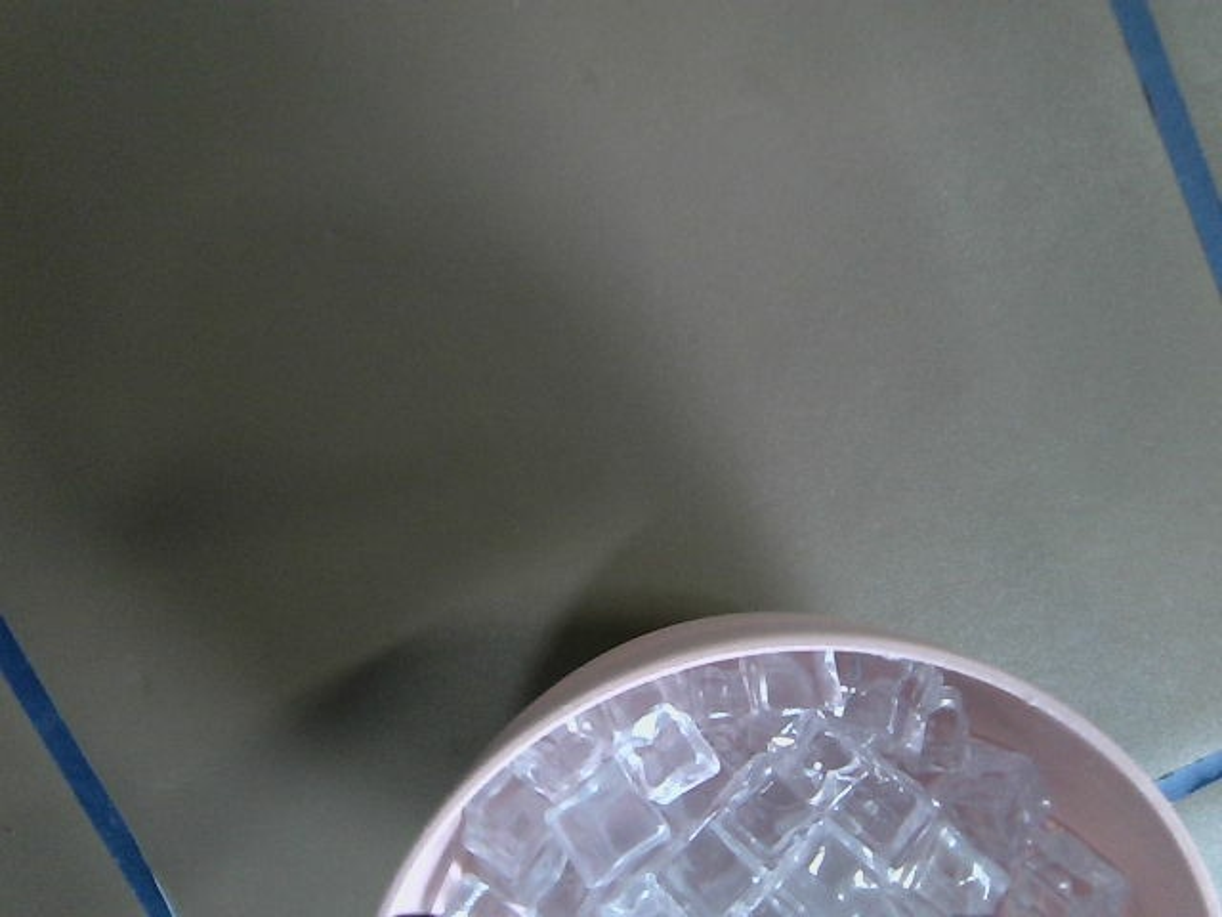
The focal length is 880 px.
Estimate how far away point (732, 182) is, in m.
0.27
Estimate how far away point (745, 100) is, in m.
0.27
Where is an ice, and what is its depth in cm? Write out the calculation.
Position in the image: (604, 826)
Edges: (569, 857), (640, 798)
Span in pixels = sqrt((640 - 569)**2 + (857 - 798)**2) = 92 px
True span ~ 2.4 cm
Distance from the camera = focal length * true span / span in pixels = 880 * 2.4 / 92 = 23.0 cm
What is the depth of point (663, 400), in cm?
27.7
